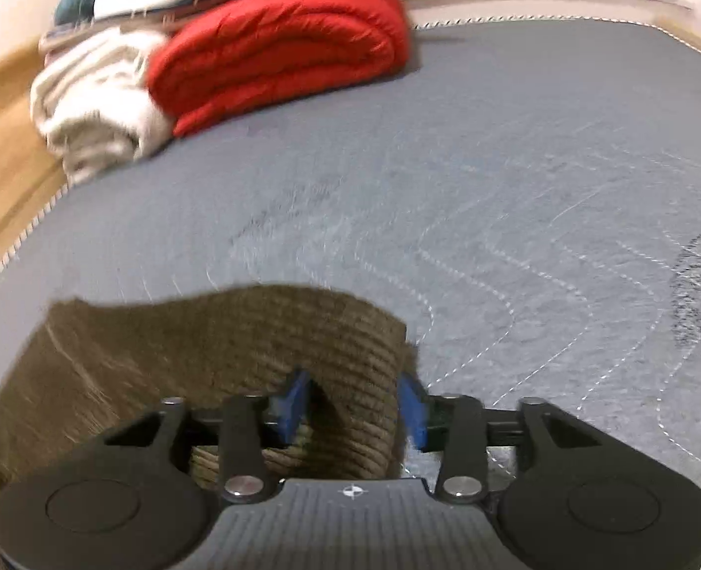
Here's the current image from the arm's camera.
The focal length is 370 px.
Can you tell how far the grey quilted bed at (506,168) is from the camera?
approximately 329 mm
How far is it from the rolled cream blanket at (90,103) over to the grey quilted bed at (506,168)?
approximately 959 mm
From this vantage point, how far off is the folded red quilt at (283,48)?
approximately 576 mm
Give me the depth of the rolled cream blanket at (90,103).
approximately 690 mm
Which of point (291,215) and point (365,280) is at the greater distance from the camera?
point (291,215)
